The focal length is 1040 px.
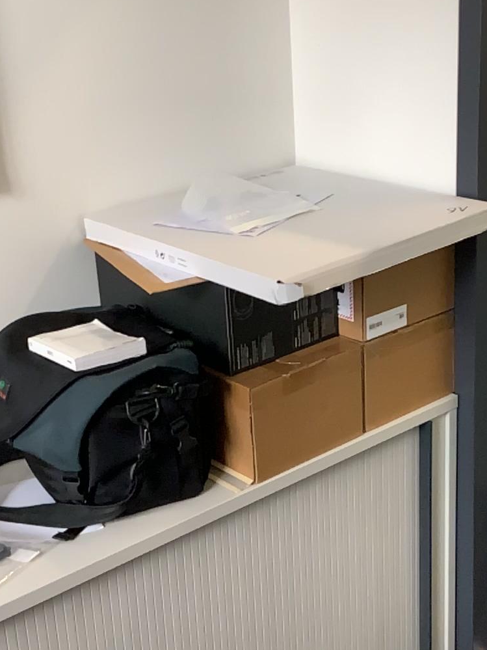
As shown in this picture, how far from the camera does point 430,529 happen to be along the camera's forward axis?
2.02m

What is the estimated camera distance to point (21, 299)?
1839mm

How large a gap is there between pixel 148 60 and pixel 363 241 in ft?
1.86

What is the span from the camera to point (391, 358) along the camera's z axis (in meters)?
1.83

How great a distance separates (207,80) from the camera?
6.51ft

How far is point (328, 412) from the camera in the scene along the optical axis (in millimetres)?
1768

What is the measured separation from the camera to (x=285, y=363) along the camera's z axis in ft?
5.51

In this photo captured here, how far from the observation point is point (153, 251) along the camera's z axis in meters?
1.68

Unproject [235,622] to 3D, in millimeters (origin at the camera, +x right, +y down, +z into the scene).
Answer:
(-12, 503, 1769)

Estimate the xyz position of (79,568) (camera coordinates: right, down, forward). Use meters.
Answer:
(-0.23, 0.35, 1.51)

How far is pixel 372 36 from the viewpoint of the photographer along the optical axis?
191 cm

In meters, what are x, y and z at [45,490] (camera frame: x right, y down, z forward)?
(-0.31, 0.26, 1.63)

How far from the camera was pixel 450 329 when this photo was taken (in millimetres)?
1896
